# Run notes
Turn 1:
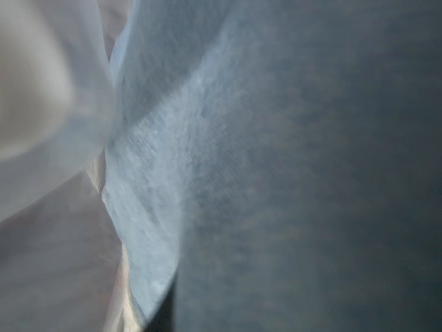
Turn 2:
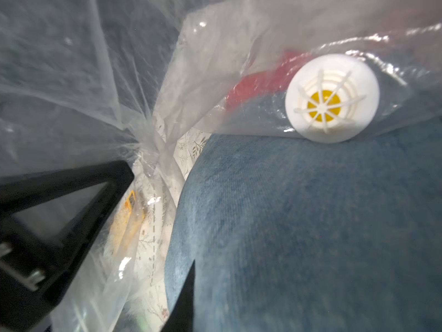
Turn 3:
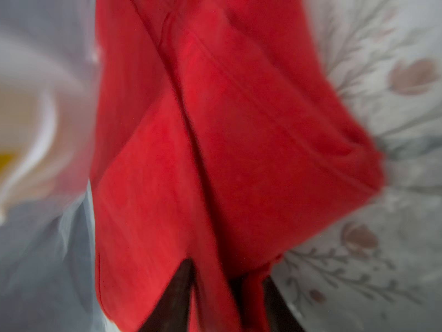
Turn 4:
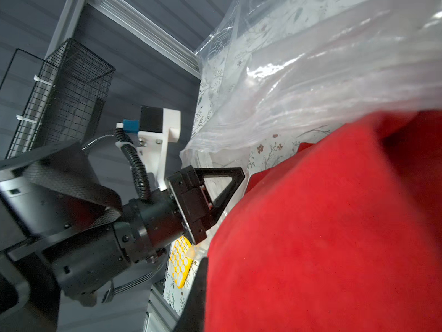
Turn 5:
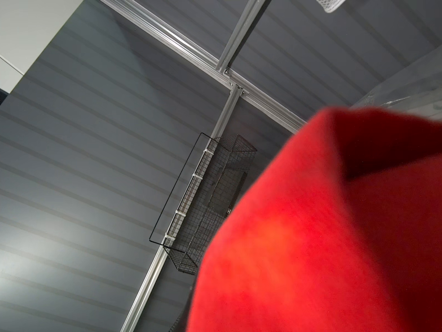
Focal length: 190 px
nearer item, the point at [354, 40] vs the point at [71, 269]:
The point at [354, 40].
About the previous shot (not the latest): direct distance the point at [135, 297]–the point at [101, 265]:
53.0 cm.
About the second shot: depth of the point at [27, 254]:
8.3 cm.
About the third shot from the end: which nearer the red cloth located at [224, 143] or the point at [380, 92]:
The point at [380, 92].
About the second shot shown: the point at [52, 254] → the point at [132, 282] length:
39.8 cm.
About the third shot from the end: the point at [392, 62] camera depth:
6.0 cm.
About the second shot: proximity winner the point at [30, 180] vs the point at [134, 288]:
The point at [30, 180].
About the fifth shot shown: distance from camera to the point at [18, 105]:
52.0 cm.
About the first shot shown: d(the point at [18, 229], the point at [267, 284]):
54.2 cm.
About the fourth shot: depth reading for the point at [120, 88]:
54.8 cm.
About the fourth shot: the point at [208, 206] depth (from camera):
18.3 cm.
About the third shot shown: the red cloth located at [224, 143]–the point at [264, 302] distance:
6.2 cm.
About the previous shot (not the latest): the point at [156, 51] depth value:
61.6 cm.
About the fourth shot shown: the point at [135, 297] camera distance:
57.0 cm.
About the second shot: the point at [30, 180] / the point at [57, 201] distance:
1.4 cm.
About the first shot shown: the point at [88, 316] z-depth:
40.9 cm.
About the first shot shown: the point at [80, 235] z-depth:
43.8 cm.
